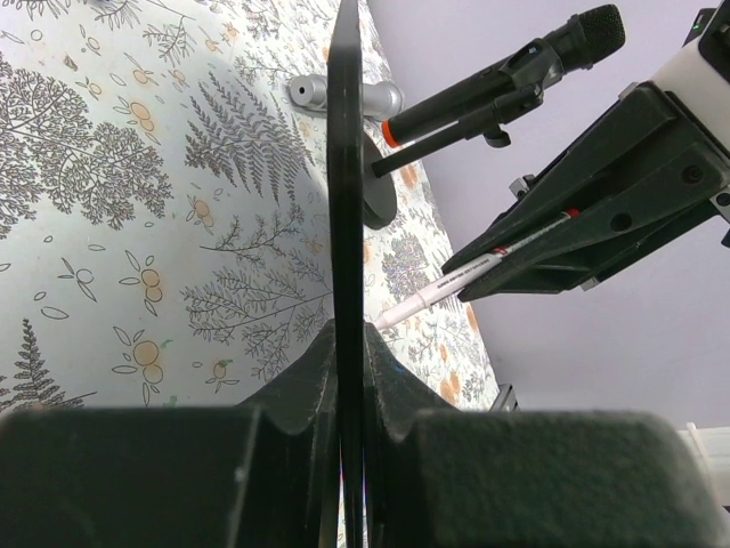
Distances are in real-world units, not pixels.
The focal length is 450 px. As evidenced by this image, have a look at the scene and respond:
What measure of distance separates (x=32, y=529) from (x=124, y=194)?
0.706 feet

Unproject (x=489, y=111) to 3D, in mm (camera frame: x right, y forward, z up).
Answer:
(122, 405, 152)

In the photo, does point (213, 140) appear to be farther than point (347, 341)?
Yes

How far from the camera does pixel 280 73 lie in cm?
39.6

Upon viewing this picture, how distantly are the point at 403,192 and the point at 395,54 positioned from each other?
345mm

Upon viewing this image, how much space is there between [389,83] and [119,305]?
457 mm

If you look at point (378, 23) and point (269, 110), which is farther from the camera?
point (378, 23)

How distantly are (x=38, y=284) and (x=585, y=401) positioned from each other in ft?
2.466

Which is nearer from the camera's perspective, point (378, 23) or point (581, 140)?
point (581, 140)

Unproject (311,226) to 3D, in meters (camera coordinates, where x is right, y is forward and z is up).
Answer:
(-0.035, 0.360, 0.041)

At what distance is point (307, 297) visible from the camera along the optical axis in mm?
323

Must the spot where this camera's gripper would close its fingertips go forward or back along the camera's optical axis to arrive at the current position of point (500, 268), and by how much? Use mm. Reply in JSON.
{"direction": "forward", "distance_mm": 69}

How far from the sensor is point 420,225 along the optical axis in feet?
2.012

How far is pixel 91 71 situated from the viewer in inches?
8.69

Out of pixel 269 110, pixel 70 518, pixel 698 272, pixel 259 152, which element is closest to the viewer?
pixel 70 518

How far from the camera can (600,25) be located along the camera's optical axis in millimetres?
389

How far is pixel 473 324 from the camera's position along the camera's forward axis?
695 mm

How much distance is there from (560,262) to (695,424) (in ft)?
2.011

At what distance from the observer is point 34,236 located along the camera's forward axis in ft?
0.567

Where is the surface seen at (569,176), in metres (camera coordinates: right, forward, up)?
(0.104, 0.217, 0.050)

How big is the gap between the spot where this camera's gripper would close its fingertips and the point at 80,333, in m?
0.112

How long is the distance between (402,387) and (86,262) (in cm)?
16.0

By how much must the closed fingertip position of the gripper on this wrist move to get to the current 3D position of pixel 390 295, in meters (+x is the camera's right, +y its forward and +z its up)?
(0.036, 0.303, 0.001)

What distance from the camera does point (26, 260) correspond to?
0.550 ft

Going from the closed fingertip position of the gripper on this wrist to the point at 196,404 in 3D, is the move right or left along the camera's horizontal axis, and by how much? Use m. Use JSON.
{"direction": "left", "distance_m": 0.075}

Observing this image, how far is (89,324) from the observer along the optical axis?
18.1 centimetres

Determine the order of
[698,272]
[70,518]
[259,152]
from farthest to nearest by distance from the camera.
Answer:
[698,272]
[259,152]
[70,518]
